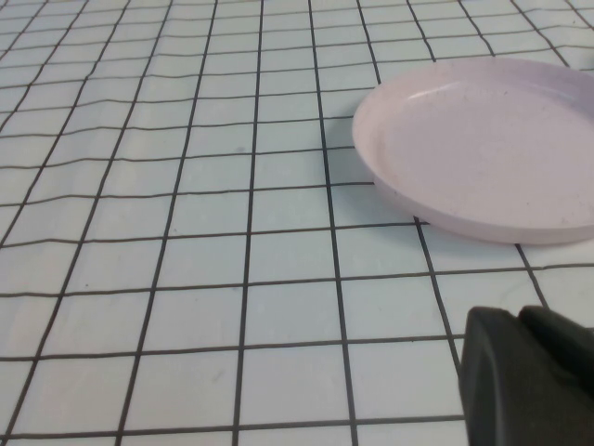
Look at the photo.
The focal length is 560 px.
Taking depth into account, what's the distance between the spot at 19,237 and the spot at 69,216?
Approx. 2.9 cm

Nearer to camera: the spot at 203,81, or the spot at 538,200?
The spot at 538,200

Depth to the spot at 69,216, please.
Approx. 33.7 cm

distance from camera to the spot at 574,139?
Approx. 34.8 cm

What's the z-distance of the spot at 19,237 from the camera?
Approx. 32.7 cm

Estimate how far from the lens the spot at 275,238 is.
Approx. 30.9 cm

